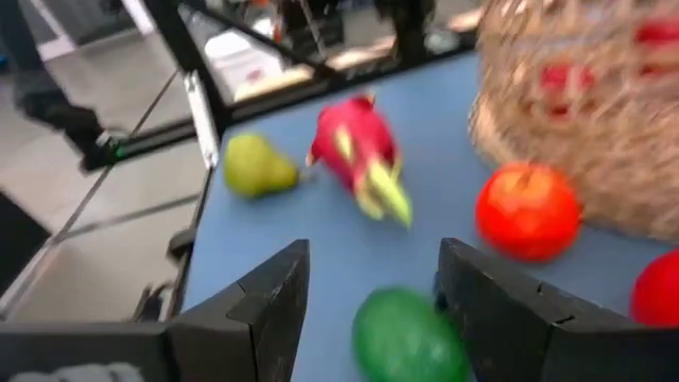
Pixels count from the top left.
**Question:** Were the red fruit located at 656,287 exchanged with an item placed at the very middle of the picture, in which direction, right or left, would the item be carried?
**Answer:** right

**Question:** Which answer, right or left, is the mistaken side of the gripper where the red fruit located at 656,287 sits in the camera view?
**Answer:** left

